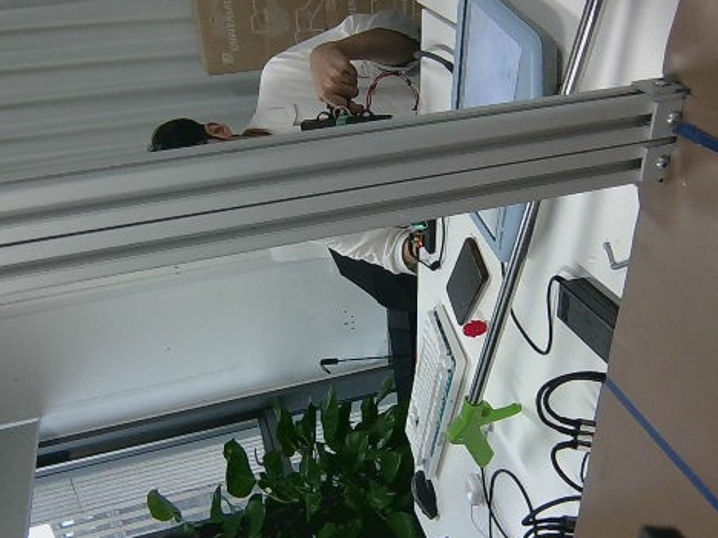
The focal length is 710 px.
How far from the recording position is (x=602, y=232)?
2.378 feet

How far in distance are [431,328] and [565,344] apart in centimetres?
41.4

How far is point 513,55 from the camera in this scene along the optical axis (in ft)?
2.536

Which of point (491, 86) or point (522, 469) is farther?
point (522, 469)

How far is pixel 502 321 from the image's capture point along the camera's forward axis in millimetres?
839

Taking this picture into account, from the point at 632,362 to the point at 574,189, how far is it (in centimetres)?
18.8

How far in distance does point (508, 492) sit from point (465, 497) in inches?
9.13

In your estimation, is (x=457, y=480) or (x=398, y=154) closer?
(x=398, y=154)

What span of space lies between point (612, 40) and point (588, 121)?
255 millimetres

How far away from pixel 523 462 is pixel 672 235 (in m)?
0.599

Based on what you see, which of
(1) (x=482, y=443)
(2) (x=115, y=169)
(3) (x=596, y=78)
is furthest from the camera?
(1) (x=482, y=443)

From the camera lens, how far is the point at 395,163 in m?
0.426

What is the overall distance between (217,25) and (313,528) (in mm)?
2041

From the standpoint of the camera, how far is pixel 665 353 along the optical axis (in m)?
0.539

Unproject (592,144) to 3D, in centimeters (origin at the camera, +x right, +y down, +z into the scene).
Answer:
(15.0, -7.9, 45.9)

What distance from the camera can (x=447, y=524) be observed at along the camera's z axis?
1.474 m

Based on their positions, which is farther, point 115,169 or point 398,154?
point 398,154

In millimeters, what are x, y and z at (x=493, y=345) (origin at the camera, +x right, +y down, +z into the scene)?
(163, 93, 863)

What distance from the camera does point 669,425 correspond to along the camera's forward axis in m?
0.549

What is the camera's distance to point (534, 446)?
97.6 centimetres

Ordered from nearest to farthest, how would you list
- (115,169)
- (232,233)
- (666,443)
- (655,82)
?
(115,169) < (232,233) < (655,82) < (666,443)

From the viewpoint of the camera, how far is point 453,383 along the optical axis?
1217mm

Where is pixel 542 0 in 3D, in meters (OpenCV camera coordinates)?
(0.194, -0.284, 0.763)
